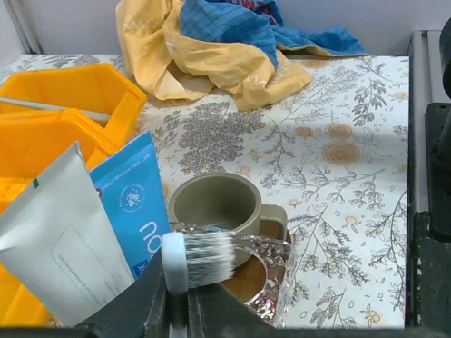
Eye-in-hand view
yellow bin pixel ... [103, 80]
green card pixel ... Not in the image.
toothbrush (x, y) ... [199, 259]
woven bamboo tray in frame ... No.
